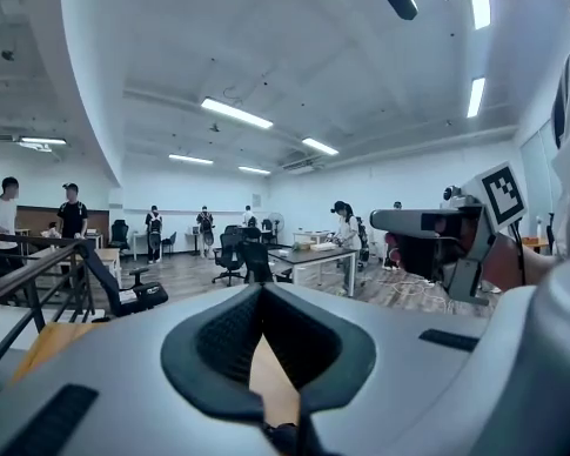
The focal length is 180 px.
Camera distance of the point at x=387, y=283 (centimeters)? 334.1 centimeters or so.
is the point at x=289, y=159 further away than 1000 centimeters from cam nope
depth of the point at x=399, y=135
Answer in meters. About 4.272 meters.
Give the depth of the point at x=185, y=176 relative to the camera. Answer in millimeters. Close to 5274 millimeters.
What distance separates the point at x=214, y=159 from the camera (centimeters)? 549.1 centimeters, roughly.
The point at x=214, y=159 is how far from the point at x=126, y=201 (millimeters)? Roughly 3264 millimeters.
